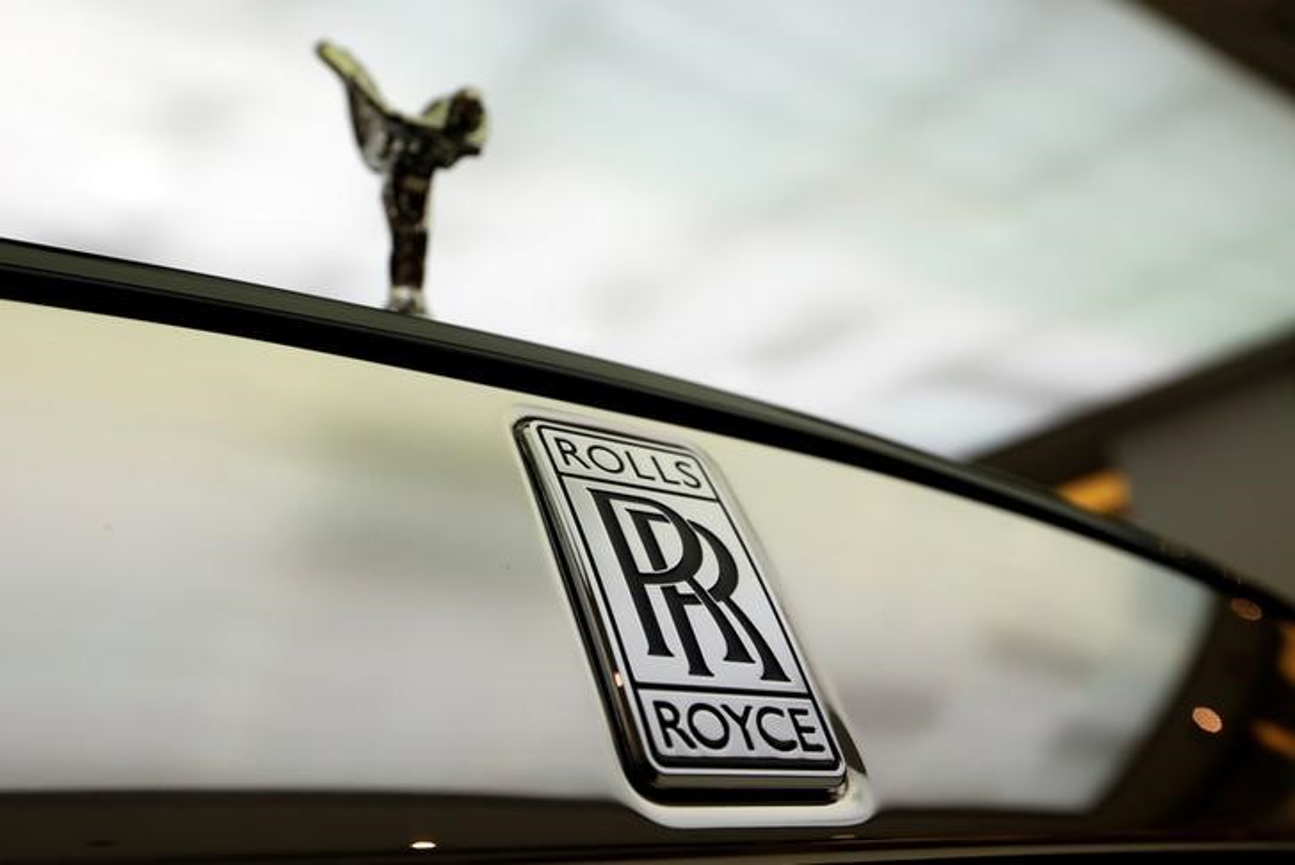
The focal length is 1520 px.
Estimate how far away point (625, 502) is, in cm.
32.6
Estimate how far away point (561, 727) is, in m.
0.283
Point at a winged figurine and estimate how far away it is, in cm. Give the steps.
Pixel: (410, 162)
Edges: (349, 52), (424, 312)
Size in pixels = √((424 - 349)² + (312 - 52)²) = 271 px
True size ≈ 9.0 cm
Distance from the camera = focal length · true size / size in pixels = 1520 · 9.0 / 271 = 50.5 cm
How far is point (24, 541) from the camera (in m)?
0.260
